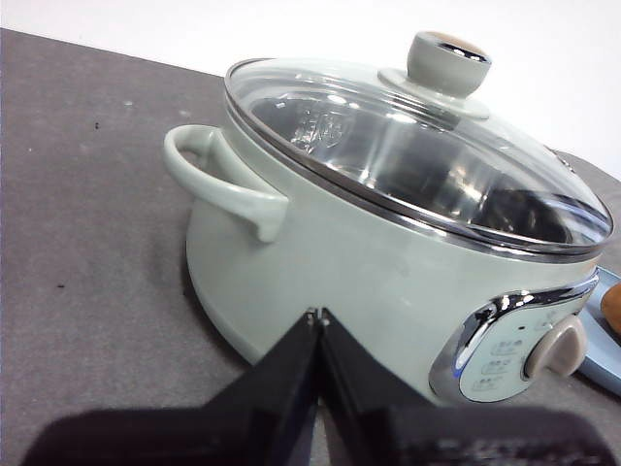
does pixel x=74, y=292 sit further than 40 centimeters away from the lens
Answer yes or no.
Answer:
no
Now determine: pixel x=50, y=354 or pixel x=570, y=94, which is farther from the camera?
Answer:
pixel x=570, y=94
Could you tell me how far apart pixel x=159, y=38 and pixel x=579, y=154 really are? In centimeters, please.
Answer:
95.1 centimeters
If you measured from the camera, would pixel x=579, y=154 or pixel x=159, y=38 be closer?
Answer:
pixel x=159, y=38
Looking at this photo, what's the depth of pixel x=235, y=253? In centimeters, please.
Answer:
22.4 centimeters
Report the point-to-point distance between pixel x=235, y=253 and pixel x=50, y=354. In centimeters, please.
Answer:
11.3 centimeters
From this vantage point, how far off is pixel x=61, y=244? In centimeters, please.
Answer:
30.2 centimeters
